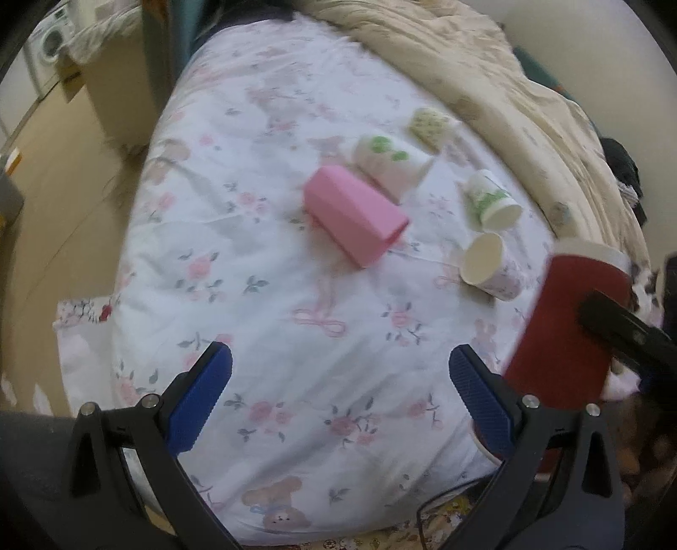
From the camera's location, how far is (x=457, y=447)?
8.17 inches

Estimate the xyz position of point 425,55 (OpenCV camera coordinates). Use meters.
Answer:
(0.189, -0.483, 0.409)

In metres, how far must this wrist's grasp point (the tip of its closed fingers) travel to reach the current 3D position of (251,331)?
0.103

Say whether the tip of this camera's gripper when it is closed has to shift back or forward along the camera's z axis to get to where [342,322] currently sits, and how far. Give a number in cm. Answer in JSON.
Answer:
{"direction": "forward", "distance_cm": 10.3}

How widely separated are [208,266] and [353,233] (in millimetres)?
130

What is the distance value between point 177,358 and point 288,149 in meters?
0.255

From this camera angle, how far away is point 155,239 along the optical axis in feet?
0.623

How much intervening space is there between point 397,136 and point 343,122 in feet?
0.301

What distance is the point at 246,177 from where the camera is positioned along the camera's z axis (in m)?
0.253

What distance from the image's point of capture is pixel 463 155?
1.311ft

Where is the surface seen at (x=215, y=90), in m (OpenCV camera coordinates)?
(-0.175, -0.253, 0.267)

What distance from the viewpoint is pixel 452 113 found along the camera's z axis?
435 mm

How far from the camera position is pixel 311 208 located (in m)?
0.247

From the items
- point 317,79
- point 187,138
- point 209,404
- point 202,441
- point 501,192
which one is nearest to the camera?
point 209,404

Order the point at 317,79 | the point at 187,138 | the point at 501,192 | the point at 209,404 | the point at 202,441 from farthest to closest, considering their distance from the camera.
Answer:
the point at 317,79
the point at 501,192
the point at 187,138
the point at 202,441
the point at 209,404

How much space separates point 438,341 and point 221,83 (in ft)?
1.464

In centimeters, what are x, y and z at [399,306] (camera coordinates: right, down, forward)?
(6.0, 3.5, 26.2)

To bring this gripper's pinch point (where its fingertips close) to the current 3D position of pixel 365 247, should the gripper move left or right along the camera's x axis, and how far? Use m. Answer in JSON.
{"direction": "right", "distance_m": 0.022}

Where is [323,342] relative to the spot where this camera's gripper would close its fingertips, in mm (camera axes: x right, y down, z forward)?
(-14, 27, 90)

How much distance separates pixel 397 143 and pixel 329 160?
0.085 metres

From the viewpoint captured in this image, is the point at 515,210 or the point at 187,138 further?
the point at 515,210

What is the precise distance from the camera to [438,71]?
1.335 ft

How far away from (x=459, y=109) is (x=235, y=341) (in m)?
0.566

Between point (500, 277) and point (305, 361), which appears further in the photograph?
point (500, 277)

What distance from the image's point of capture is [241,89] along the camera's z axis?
291 millimetres

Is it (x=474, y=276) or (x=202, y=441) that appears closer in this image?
(x=202, y=441)

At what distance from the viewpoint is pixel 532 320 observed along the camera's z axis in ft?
0.402
